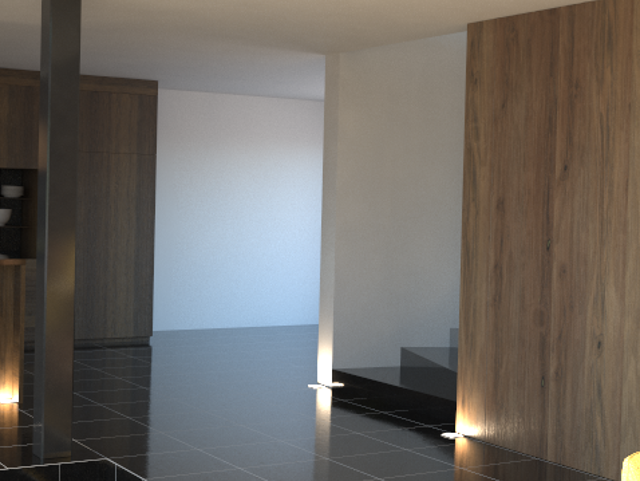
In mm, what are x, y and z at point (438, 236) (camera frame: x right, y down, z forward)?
(986, -33, 9818)

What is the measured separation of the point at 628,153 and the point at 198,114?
7788 millimetres

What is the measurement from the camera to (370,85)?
961cm

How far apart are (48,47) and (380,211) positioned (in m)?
3.64

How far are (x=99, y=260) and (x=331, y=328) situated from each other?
3.44m

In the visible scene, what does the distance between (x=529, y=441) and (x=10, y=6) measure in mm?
4247

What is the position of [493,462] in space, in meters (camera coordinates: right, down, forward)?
(1.02, 1.30, 6.94)

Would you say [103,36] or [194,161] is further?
[194,161]

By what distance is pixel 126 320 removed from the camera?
483 inches

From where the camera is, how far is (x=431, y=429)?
26.0 ft

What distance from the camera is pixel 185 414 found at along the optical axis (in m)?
8.33

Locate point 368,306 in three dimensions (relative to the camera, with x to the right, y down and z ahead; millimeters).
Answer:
(402, 535, 9696)

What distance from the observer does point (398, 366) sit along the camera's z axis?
9807 millimetres

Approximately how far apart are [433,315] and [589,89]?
3.52 meters

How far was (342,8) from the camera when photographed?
23.9 feet

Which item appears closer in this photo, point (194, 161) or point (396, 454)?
point (396, 454)

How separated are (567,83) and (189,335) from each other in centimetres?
703

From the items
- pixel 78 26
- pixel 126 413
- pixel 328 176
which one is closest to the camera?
pixel 78 26

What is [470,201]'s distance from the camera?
7675 mm

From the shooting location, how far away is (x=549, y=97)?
7.01 m

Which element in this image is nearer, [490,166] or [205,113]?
[490,166]

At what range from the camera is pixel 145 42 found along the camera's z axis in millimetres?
9231

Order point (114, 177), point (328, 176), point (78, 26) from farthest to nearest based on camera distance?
point (114, 177) → point (328, 176) → point (78, 26)
